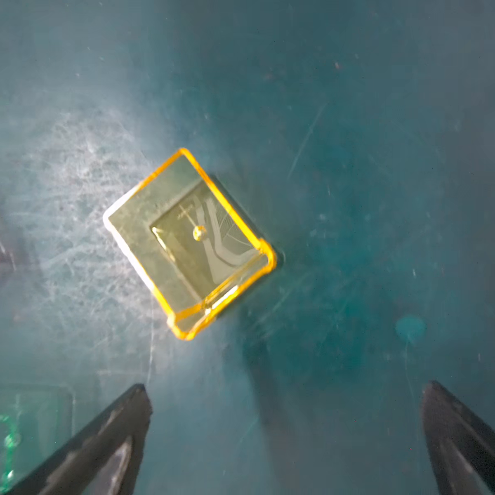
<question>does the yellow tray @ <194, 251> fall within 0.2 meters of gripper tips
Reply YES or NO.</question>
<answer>YES</answer>
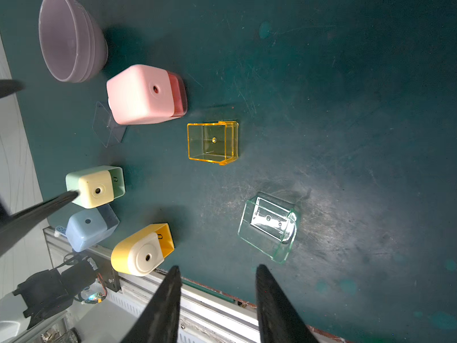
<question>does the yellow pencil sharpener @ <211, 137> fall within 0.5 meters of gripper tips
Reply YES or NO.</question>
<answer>YES</answer>
